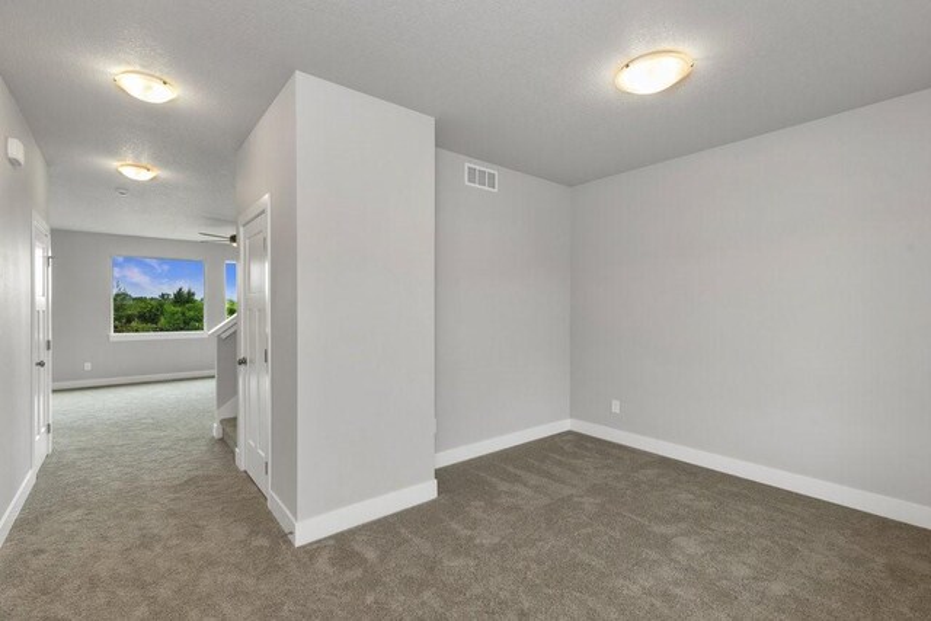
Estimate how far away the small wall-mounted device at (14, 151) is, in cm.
274.0
